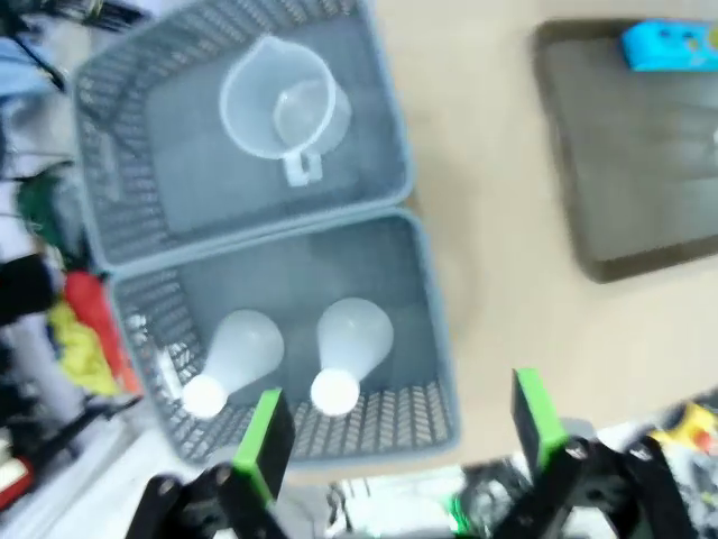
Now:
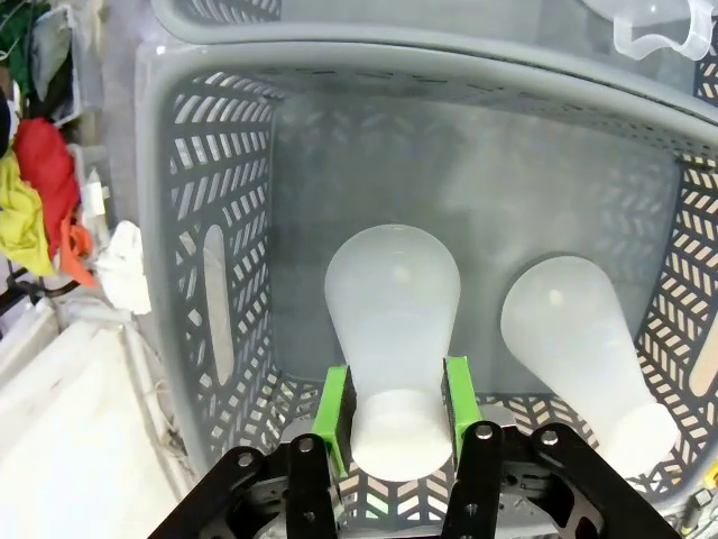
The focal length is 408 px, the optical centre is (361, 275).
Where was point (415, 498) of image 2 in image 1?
hidden
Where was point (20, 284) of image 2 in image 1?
[93, 405]
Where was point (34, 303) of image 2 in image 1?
[108, 419]
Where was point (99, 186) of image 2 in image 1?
[141, 316]
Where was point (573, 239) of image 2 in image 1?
[342, 288]
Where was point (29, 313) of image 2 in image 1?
[106, 428]
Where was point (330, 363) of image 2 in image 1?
[247, 390]
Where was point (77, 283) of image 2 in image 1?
[142, 396]
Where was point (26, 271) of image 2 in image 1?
[96, 393]
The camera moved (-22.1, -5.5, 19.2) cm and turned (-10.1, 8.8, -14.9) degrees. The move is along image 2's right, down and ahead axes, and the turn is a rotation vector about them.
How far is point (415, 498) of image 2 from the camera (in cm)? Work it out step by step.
Match in image 1: hidden, so can't triangulate
Depth: about 21.0 cm
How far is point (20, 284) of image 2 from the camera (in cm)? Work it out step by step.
Match in image 1: (93, 405)
Lens distortion: too large to triangulate
Depth: about 117.0 cm
